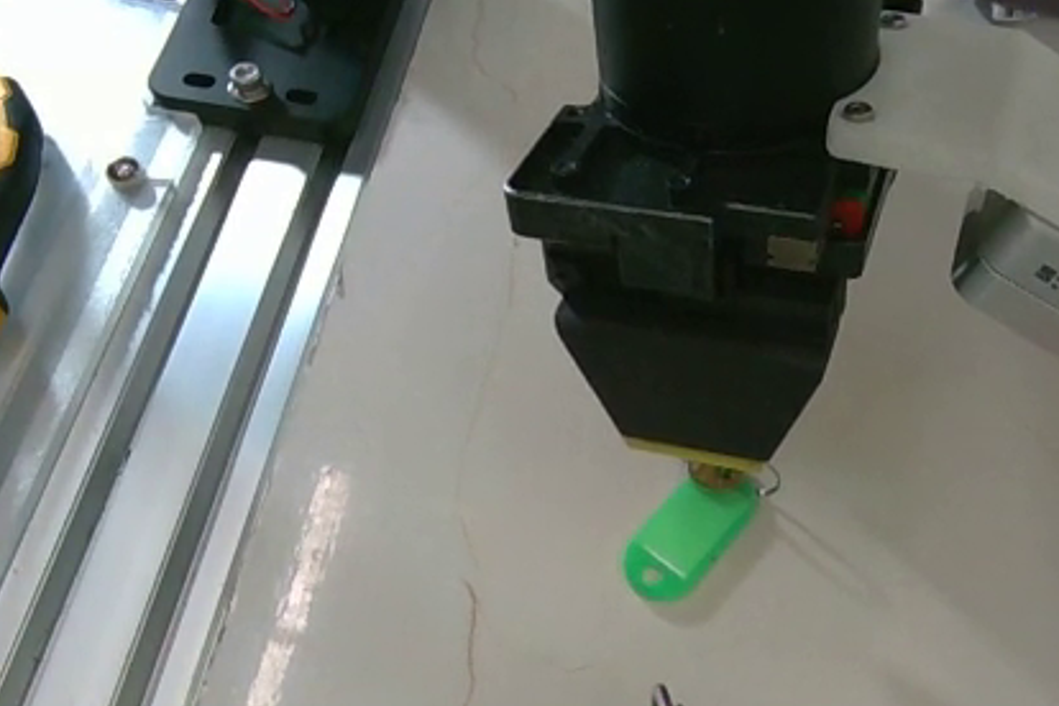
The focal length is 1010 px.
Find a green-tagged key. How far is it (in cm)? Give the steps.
Pixel: (689, 538)
Endpoints: (660, 507), (722, 557)
Span in the image = sqrt((722 - 660)^2 + (557 - 507)^2) = 80 px
Physical span ≈ 2.2 cm
Depth = focal length * physical span / span in the image = 1010 * 2.2 / 80 = 27.8 cm
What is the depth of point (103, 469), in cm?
28.3
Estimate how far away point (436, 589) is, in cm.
27.6
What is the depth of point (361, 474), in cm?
28.9
